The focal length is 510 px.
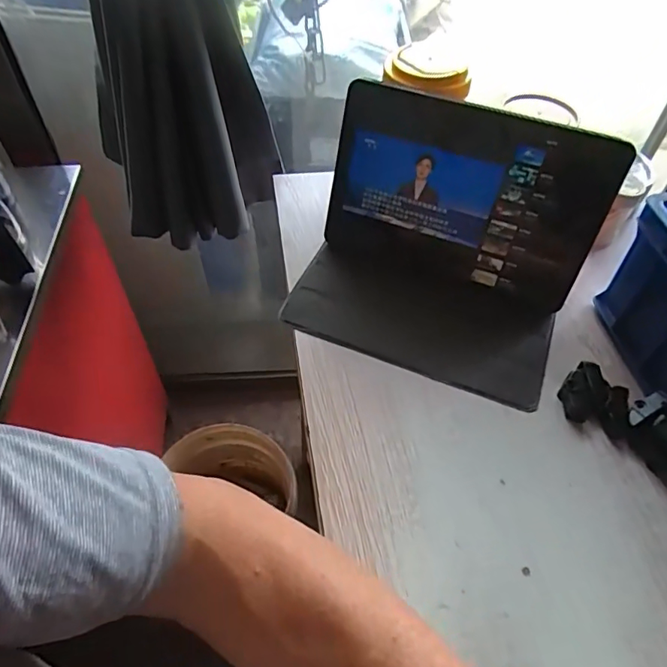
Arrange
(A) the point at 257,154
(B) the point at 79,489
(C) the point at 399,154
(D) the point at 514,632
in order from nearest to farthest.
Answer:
(B) the point at 79,489 → (D) the point at 514,632 → (C) the point at 399,154 → (A) the point at 257,154

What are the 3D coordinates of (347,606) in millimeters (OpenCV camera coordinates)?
(8, 148, 275)

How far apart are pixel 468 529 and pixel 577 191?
30.4 cm

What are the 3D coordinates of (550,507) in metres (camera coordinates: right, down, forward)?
(0.167, 0.134, 0.389)

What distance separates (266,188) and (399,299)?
11.82 inches

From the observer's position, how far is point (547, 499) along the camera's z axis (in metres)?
0.392

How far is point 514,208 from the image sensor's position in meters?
0.474

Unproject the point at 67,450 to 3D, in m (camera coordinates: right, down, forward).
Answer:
(-0.138, 0.061, 0.263)

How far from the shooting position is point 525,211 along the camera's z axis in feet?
1.549

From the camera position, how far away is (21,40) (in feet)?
2.580

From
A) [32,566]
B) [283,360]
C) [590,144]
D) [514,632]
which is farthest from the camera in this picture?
[283,360]

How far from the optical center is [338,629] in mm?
268

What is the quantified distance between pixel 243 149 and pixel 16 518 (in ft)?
1.725

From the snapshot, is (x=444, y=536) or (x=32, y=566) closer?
(x=32, y=566)

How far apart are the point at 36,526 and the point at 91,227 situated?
29.33 inches

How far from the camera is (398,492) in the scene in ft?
1.295

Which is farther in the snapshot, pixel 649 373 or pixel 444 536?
pixel 649 373

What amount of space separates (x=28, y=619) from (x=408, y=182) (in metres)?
0.438

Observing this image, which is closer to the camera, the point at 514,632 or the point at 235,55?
the point at 514,632

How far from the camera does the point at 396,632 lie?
0.907ft

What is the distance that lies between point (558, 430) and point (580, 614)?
141 millimetres

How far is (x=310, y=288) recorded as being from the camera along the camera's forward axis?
52.0cm

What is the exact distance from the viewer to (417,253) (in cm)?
52.2
